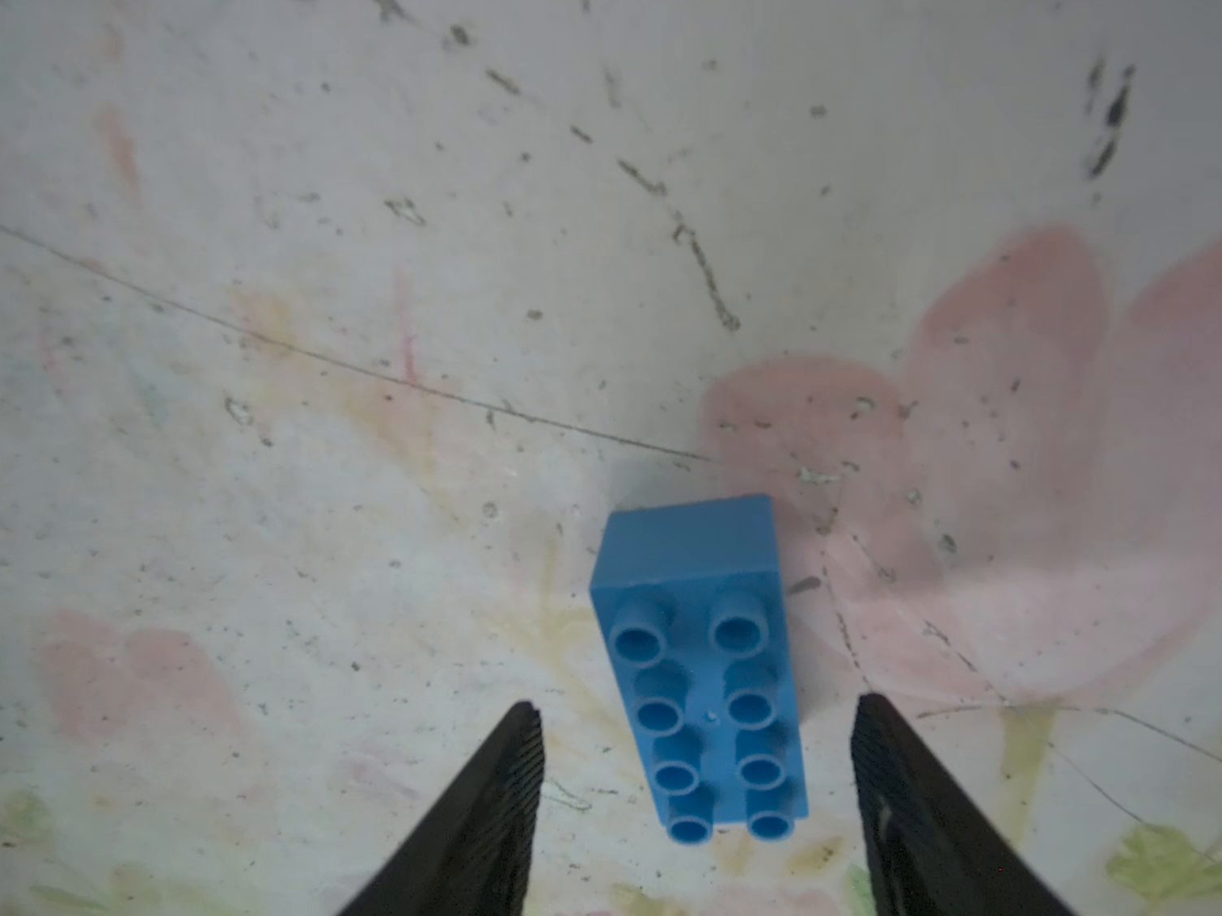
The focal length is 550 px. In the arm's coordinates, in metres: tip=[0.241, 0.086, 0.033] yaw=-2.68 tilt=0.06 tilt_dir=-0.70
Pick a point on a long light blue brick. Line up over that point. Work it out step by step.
Long light blue brick: pixel (703, 668)
Spot straight below the gripper: (697, 714)
Offset right in the picture ≈ 0.001 m
Offset up in the picture ≈ 0.011 m
Picture right, in the arm's axes = (cos(yaw), sin(yaw)) = (cos(-2.68), sin(-2.68)) = (-0.895, -0.445)
Picture up, in the arm's axes = (-sin(yaw), cos(yaw)) = (0.445, -0.895)
Move = offset right * picture right + offset up * picture up = 0.001 * (-0.895, -0.445) + 0.011 * (0.445, -0.895) = (0.004, -0.010) m
Goal = tip + move = (0.241, 0.086) + (0.004, -0.010) = (0.245, 0.076) m
Distance to move = sqrt(0.004^2 + (-0.010)^2) = 0.011 m
Lined up already (within 0.02 m)? 0.011 < 0.02, so yes
